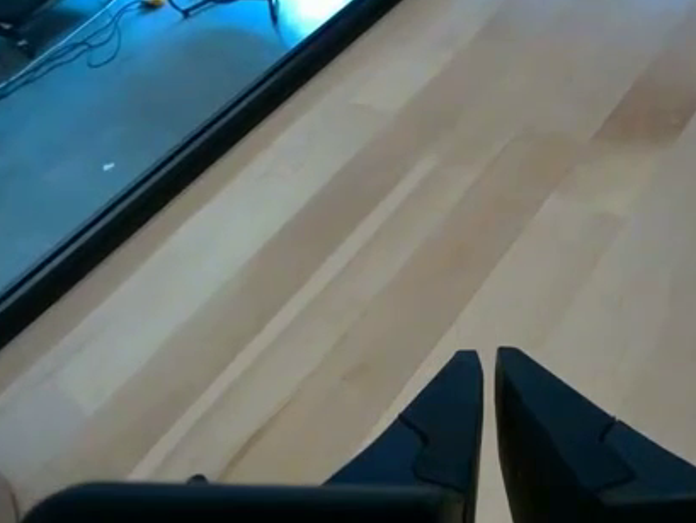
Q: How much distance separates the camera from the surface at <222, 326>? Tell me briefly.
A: Maybe 34.4 centimeters.
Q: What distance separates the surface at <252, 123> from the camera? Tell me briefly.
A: Somewhere near 46.3 centimeters.
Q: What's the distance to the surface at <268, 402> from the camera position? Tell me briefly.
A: Depth: 30.3 centimeters.
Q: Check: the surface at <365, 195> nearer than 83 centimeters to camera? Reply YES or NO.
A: YES.
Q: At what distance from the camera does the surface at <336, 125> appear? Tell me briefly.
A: Maybe 43.9 centimeters.
